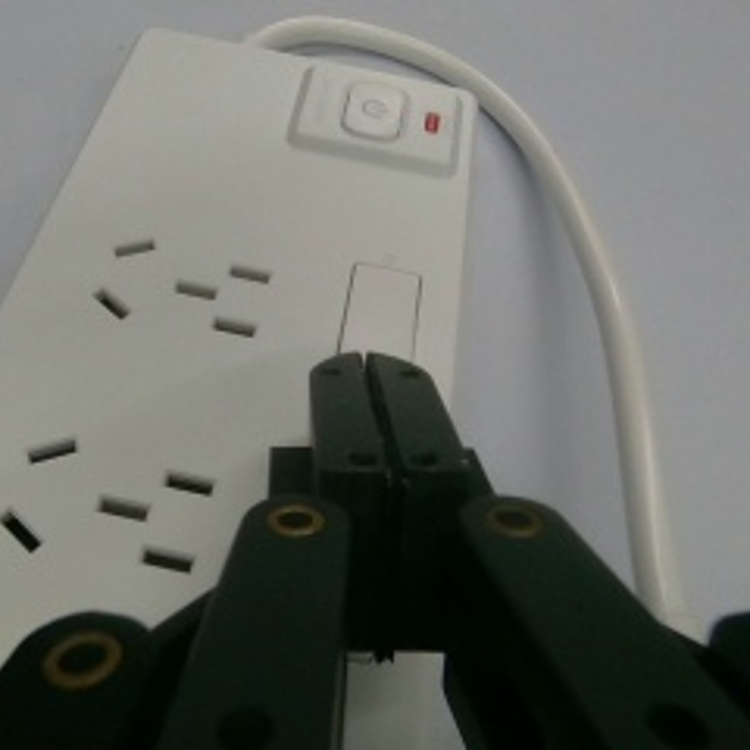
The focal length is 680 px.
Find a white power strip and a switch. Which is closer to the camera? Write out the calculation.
White power strip: at (251, 245), depth ≈ 13.7 cm
Switch: at (373, 104), depth ≈ 15.7 cm
Depths: 13.7 < 15.7
Closer: white power strip
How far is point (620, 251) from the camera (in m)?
0.178
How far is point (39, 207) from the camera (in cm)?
16.9
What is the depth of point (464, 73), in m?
0.200
